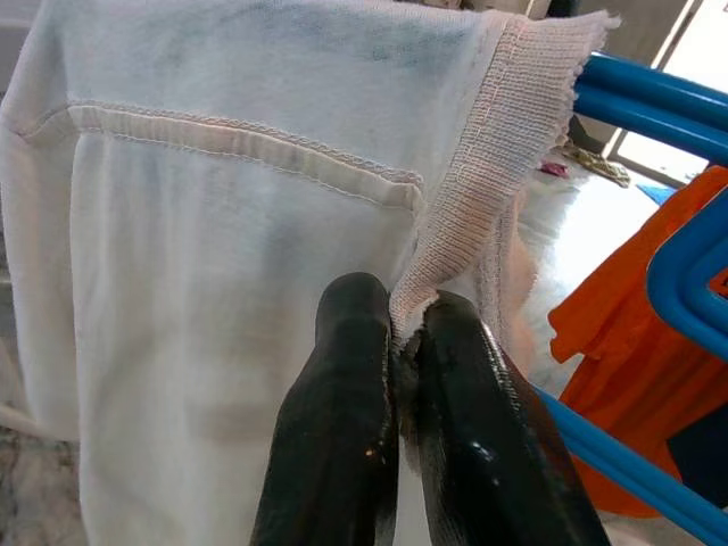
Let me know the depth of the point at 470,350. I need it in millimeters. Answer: 68
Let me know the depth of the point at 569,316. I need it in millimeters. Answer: 706
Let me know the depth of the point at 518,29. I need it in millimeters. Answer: 78
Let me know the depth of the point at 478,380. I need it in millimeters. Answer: 63
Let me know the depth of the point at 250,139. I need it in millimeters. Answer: 119
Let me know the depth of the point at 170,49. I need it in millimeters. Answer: 131
